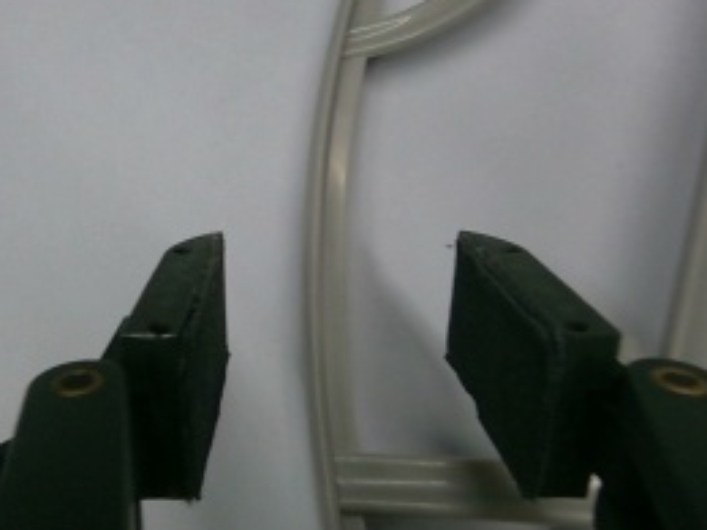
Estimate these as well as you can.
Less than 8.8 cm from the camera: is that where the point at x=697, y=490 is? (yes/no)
Yes.
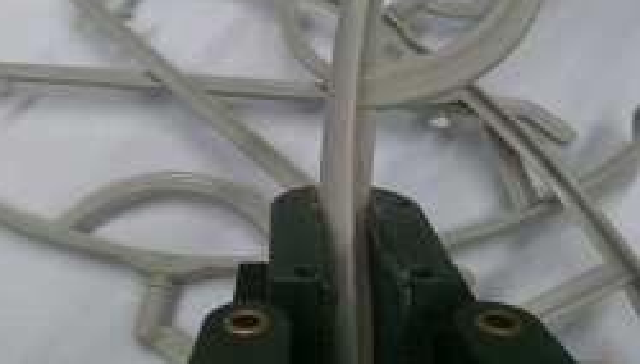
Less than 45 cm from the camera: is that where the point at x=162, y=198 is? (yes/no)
Yes.
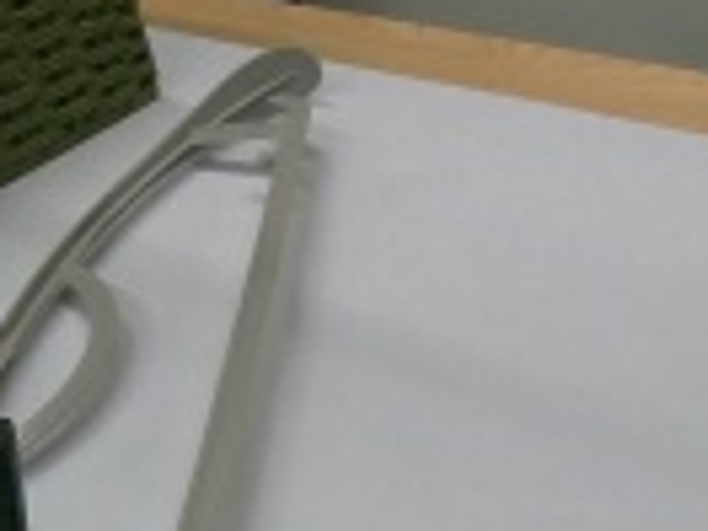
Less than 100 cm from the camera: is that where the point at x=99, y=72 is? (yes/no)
Yes.
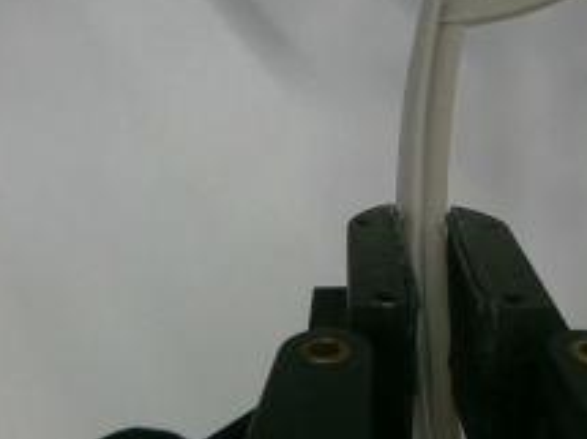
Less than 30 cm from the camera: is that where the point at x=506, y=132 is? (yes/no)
Yes.
